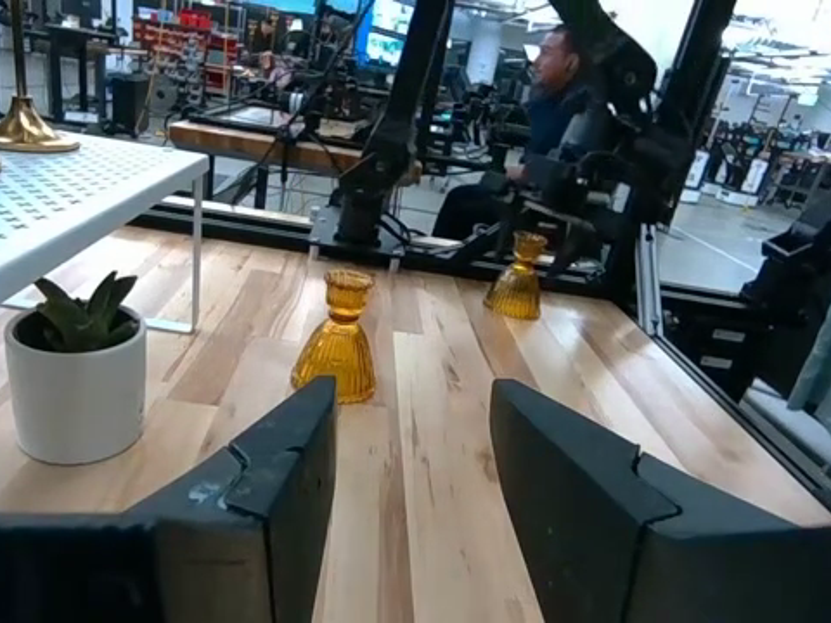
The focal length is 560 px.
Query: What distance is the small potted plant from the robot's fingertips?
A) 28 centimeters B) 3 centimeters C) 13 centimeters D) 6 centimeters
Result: A
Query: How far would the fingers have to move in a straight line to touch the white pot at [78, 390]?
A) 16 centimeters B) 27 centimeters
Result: B
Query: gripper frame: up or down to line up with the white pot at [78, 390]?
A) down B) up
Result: A
